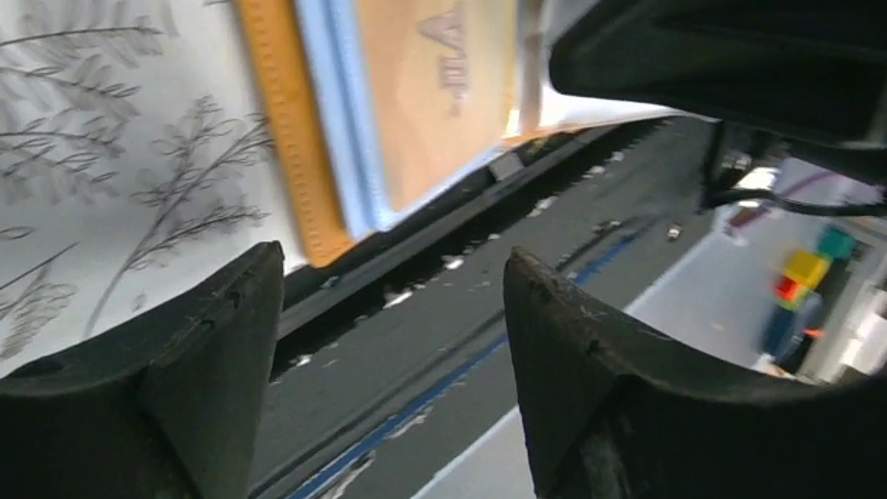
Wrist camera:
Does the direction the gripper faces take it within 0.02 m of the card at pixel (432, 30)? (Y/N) N.
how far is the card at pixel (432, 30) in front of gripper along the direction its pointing 0.046 m.
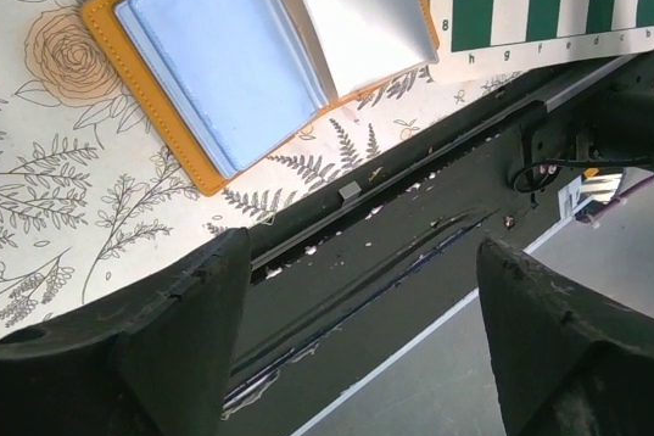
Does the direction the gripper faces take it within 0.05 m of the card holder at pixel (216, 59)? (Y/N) N.
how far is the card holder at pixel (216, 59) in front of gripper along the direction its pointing 0.111 m.
